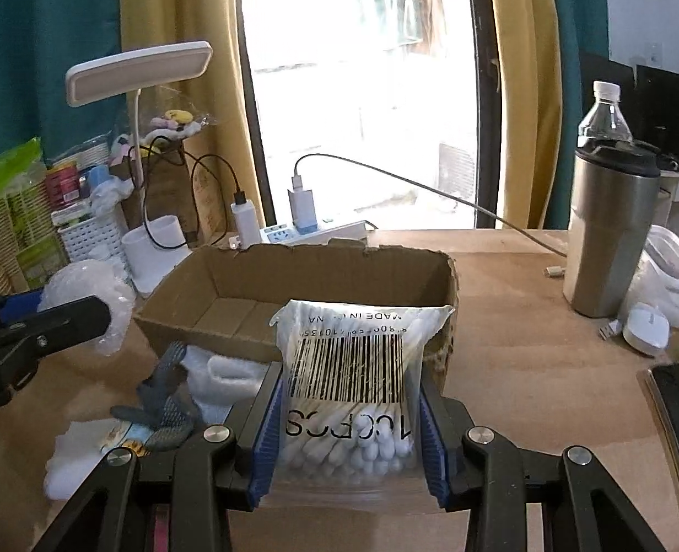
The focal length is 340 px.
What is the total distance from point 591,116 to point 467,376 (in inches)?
12.83

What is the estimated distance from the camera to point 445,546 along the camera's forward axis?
0.455 ft

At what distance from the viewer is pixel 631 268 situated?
228 mm

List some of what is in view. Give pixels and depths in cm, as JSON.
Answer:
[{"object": "steel tumbler", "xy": [612, 235], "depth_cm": 22.1}, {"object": "white cloth", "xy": [226, 378], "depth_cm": 18.3}]

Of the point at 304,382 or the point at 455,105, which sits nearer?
the point at 304,382

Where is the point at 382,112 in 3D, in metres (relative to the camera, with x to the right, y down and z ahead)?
(0.222, -0.865, 1.645)

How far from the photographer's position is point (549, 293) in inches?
12.41

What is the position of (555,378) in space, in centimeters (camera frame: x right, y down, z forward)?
(17.3, 8.2, 22.4)

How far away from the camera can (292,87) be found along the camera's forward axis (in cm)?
175.4

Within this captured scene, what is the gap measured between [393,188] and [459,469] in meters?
2.270

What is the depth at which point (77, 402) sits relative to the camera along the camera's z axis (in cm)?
25.1

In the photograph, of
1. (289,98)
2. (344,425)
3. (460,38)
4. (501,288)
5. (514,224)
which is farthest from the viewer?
(289,98)

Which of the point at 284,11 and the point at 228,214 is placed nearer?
the point at 228,214

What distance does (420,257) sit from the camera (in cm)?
28.6

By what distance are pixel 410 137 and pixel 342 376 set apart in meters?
1.813

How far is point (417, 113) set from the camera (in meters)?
1.567

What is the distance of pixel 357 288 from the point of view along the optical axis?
318 millimetres

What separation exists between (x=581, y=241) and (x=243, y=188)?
551 mm
